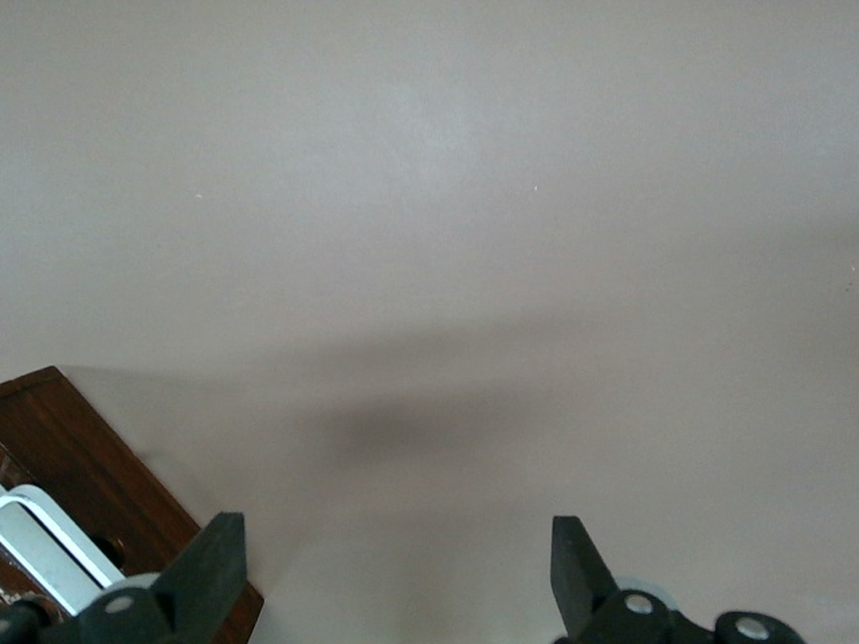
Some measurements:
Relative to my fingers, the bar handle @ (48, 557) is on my left.
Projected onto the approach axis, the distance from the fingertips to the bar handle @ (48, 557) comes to 22.5 cm.
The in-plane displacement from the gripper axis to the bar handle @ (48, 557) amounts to 29.2 cm to the left and 16.8 cm down.
